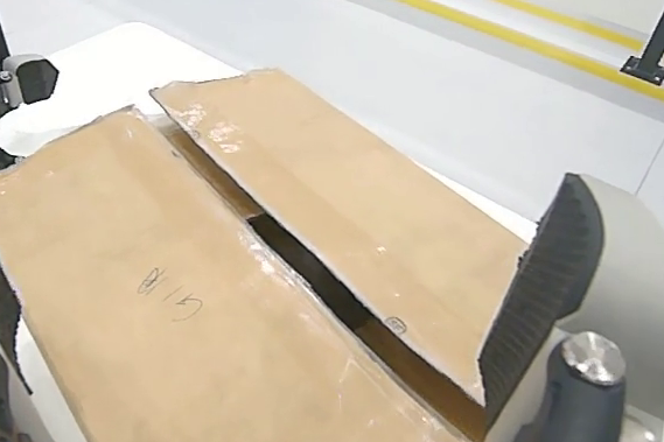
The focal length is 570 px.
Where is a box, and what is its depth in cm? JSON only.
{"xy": [258, 306], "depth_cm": 26.6}
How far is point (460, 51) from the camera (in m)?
2.040
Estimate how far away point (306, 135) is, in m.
0.356
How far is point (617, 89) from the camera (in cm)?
191.6
